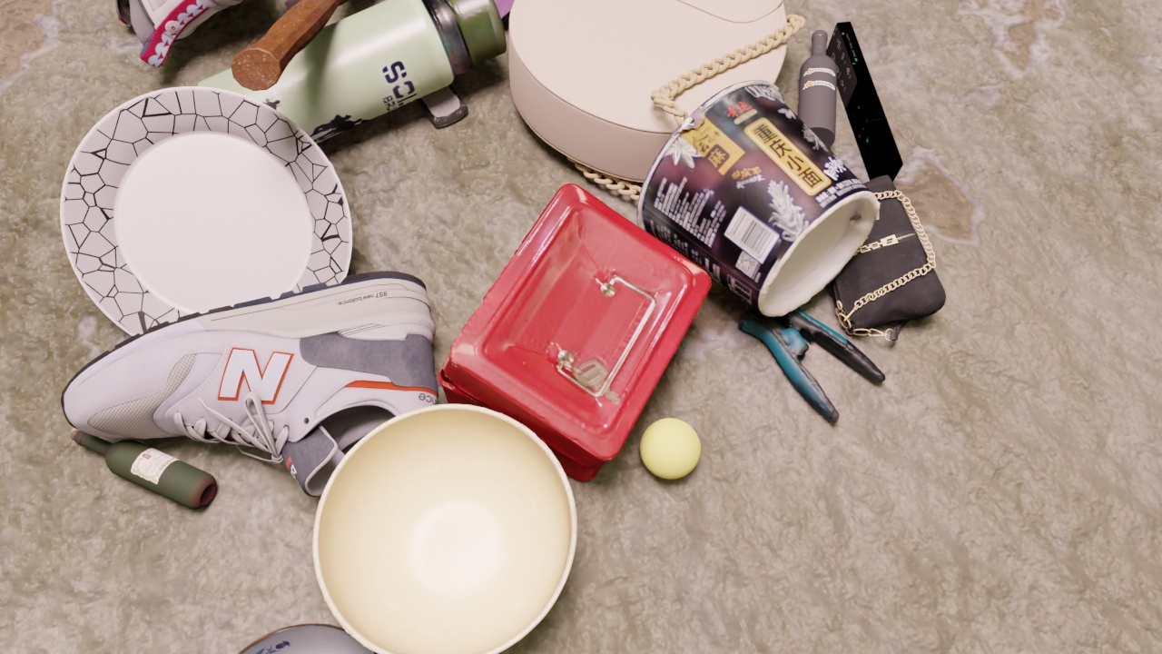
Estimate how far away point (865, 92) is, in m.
0.67
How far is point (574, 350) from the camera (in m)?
0.51
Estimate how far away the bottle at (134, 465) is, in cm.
55.2
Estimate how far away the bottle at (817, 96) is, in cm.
69.0
